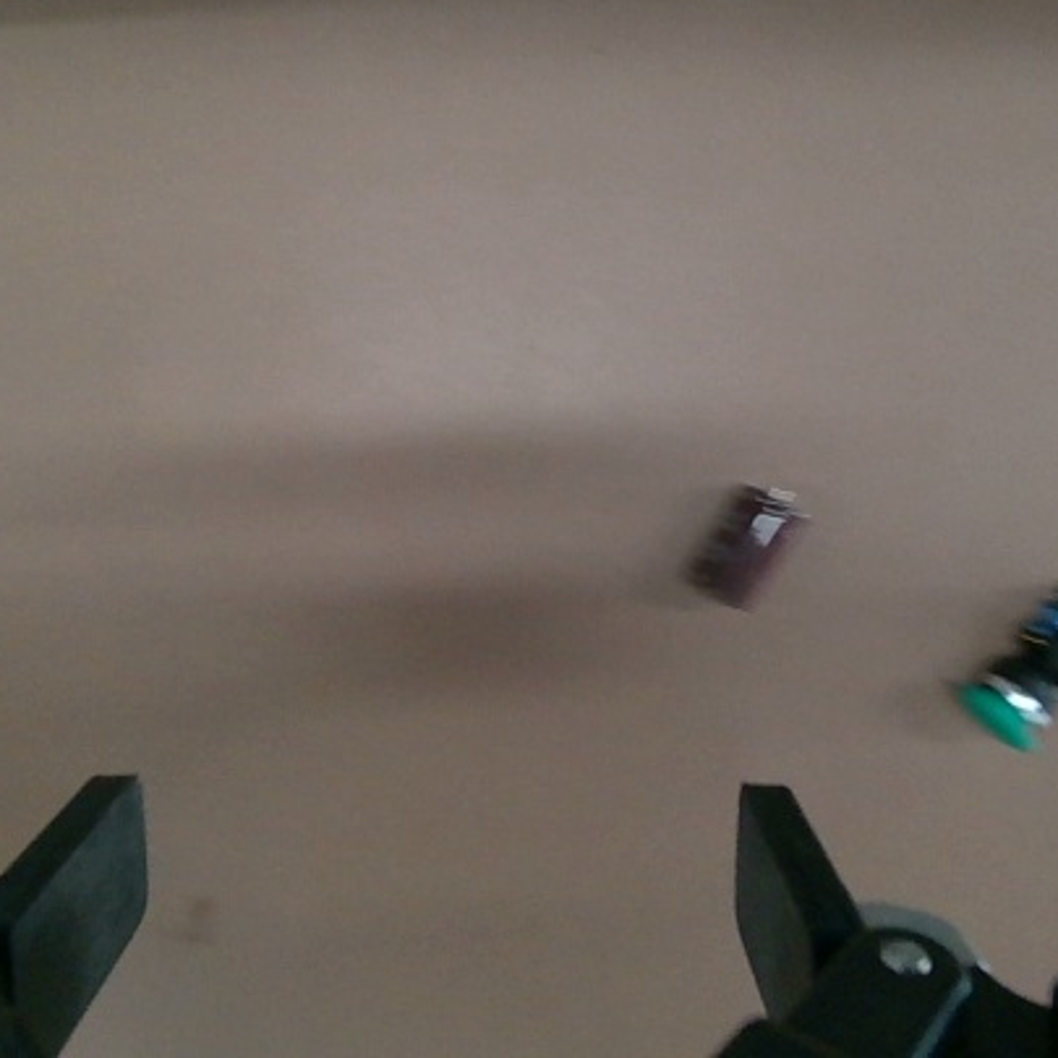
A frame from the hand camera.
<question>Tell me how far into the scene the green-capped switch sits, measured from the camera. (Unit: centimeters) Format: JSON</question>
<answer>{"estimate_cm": 45.6}</answer>
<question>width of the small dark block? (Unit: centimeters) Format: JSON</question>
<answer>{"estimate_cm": 3.6}</answer>
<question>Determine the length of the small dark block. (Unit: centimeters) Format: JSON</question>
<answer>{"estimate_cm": 6.1}</answer>
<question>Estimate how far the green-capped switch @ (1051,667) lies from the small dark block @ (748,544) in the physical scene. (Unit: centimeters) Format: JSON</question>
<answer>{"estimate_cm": 15.1}</answer>
